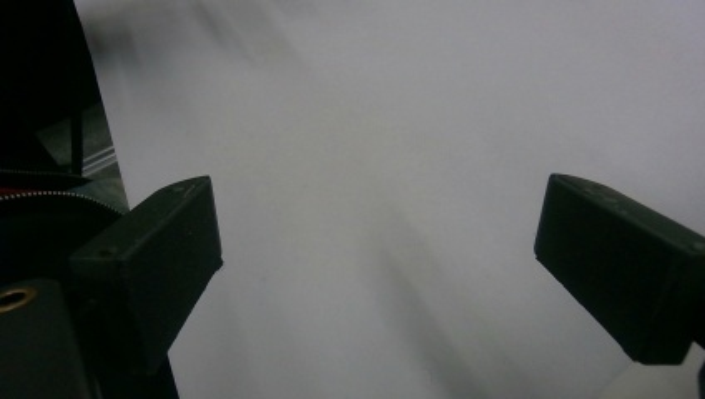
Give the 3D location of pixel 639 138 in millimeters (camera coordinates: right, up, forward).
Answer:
(163, 34, 204)

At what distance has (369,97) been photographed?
25.5cm

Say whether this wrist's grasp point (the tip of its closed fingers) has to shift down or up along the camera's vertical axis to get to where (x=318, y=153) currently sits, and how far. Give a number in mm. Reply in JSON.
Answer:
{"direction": "up", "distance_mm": 36}

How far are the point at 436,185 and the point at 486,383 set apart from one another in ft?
0.34

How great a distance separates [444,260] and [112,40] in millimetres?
377

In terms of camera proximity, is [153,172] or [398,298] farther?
[153,172]

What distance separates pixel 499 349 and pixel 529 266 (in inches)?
1.69

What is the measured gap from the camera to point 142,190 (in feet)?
0.79

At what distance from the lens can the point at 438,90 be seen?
0.25 m

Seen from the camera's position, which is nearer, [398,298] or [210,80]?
[398,298]

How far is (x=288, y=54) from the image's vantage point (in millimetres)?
299

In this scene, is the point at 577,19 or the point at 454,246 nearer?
the point at 454,246

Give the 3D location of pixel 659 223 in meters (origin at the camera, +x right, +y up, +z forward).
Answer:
(0.060, -0.005, 0.070)

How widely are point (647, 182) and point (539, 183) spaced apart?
2.10 inches

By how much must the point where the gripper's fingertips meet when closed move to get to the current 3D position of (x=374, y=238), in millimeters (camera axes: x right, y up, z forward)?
(4, -15, 82)

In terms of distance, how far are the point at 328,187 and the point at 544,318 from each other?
0.427 feet

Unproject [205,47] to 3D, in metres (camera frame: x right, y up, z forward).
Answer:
(-0.131, 0.136, 0.321)

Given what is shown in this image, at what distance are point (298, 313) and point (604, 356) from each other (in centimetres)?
13.4

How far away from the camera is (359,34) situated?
0.30m

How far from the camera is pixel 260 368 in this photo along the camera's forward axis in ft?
0.55

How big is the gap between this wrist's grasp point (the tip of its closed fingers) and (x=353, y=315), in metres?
0.08

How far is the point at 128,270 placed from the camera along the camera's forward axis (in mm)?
61

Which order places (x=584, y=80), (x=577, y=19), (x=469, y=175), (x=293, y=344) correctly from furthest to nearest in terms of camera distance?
(x=577, y=19), (x=584, y=80), (x=469, y=175), (x=293, y=344)

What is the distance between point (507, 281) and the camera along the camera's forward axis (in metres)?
0.17

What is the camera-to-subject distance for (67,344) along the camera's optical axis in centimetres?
5.0

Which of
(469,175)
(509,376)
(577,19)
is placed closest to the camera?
(509,376)

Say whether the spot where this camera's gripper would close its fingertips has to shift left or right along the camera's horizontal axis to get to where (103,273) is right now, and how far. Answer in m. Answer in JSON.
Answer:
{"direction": "left", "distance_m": 0.050}
